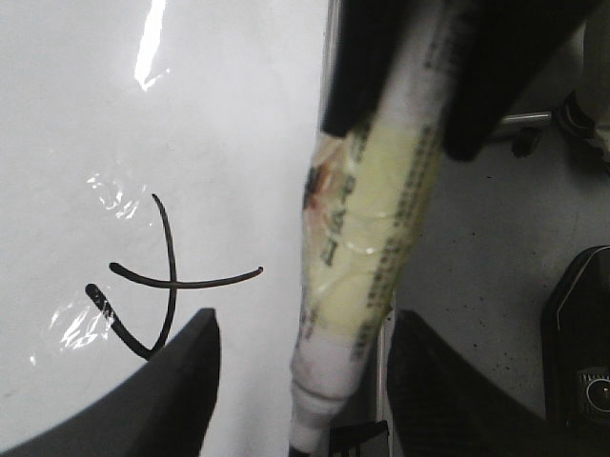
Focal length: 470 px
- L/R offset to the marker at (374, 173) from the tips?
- right: 0.012m
